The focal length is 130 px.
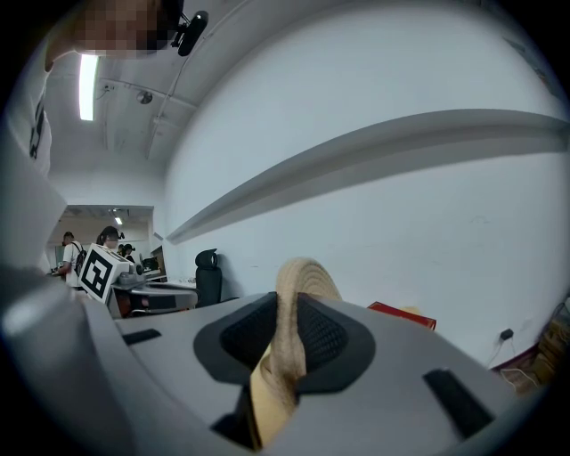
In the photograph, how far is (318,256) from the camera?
67.0cm

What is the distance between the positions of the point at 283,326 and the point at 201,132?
5.899 feet

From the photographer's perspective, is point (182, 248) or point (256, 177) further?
point (182, 248)

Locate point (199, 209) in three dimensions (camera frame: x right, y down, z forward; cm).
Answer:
(-77.4, -15.5, 106.3)

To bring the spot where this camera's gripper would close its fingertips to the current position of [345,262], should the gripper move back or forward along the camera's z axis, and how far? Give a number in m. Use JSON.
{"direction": "forward", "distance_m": 0.490}

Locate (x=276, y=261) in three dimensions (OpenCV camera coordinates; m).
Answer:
(-0.062, 0.211, 0.813)

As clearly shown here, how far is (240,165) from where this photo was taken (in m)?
0.739

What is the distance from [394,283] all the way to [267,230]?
2.416ft

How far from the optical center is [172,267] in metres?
2.182

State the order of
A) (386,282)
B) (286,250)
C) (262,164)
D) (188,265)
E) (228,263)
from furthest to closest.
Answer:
(188,265)
(228,263)
(286,250)
(262,164)
(386,282)

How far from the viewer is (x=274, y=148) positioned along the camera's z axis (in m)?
0.601

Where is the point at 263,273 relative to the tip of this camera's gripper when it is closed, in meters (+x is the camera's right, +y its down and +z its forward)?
(-0.152, 0.264, 0.773)

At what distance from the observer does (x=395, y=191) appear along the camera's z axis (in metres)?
0.470

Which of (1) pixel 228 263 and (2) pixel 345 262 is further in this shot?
(1) pixel 228 263

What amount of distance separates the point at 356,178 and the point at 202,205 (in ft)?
3.703

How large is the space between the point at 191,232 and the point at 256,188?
4.483 feet

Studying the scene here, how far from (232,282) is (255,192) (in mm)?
786

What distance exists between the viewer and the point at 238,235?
3.315ft

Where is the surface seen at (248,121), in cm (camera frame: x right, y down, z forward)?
(-24.9, -68.3, 72.1)

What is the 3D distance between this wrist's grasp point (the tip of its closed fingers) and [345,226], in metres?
0.565

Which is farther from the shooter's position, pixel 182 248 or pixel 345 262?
pixel 182 248

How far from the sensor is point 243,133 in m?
0.738

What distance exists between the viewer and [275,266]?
0.819m

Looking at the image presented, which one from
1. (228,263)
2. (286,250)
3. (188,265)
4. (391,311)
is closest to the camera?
(391,311)

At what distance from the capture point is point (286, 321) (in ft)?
0.336

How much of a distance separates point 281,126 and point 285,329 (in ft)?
2.502

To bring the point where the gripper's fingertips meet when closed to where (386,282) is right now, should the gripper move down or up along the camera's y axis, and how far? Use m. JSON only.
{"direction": "down", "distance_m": 0.194}
